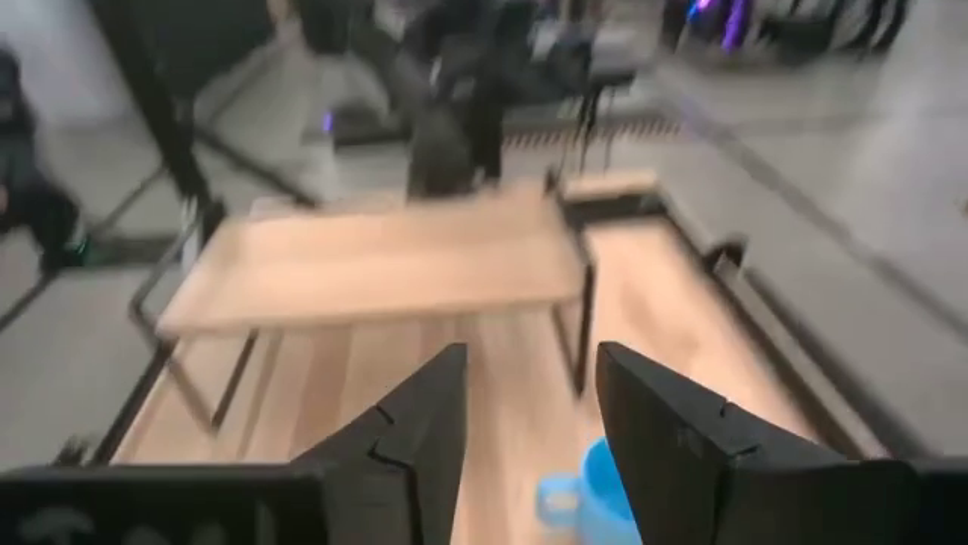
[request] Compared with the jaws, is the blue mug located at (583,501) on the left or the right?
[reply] right
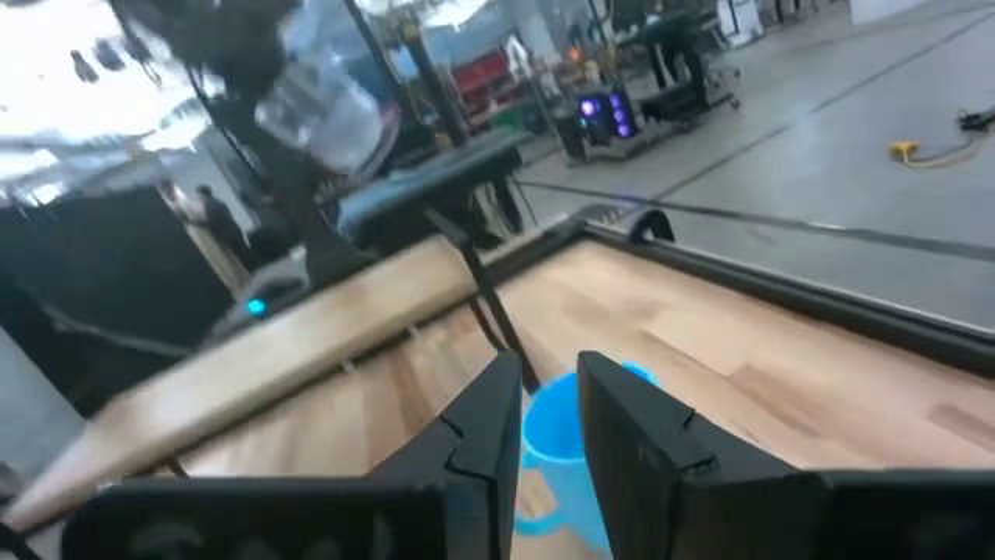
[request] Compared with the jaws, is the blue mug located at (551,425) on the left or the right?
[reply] right
